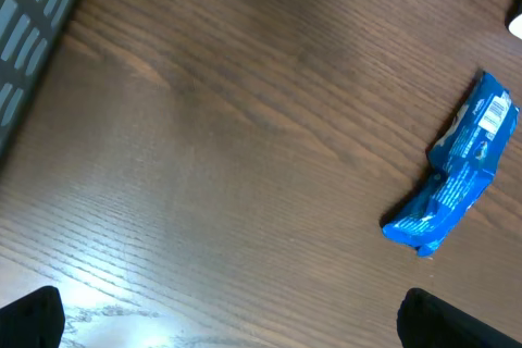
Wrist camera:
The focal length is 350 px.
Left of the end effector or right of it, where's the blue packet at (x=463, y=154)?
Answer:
Right, as far as I can tell.
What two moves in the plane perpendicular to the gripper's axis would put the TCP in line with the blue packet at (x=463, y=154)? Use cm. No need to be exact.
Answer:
You'd move 20cm right and 4cm down.
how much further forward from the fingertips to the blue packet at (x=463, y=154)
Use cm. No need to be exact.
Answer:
21cm ahead.
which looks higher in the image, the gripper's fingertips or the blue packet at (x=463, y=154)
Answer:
In the image, the blue packet at (x=463, y=154) appears higher than the gripper's fingertips.
